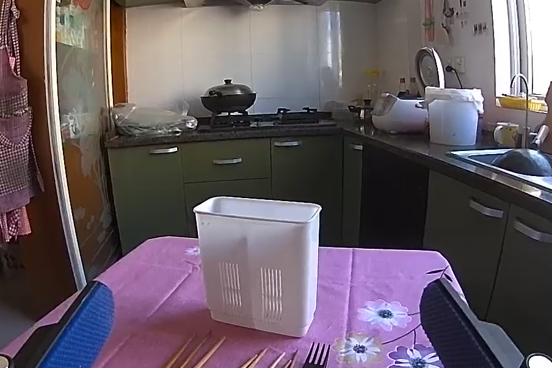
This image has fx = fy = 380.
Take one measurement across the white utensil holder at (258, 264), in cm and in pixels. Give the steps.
True size ≈ 16.7 cm
Edges: (250, 328), (258, 198)
Size in pixels = √((258 − 250)² + (328 − 198)²) = 130 px
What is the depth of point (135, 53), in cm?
228.1
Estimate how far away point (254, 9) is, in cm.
222.9
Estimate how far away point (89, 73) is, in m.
1.713
